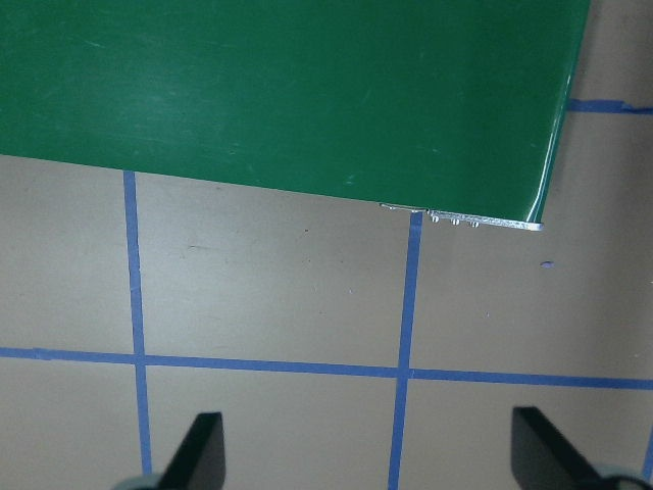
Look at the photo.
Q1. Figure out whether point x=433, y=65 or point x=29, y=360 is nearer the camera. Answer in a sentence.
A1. Between point x=29, y=360 and point x=433, y=65, the lens is nearest to point x=433, y=65.

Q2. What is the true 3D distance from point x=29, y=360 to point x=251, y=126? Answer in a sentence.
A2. The 3D distance between point x=29, y=360 and point x=251, y=126 comes to 33.0 cm.

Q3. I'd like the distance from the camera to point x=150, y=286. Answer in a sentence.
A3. Point x=150, y=286 sits 42.5 cm from the camera.

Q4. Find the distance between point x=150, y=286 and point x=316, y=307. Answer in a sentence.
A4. From point x=150, y=286 to point x=316, y=307 it is 15.1 cm.

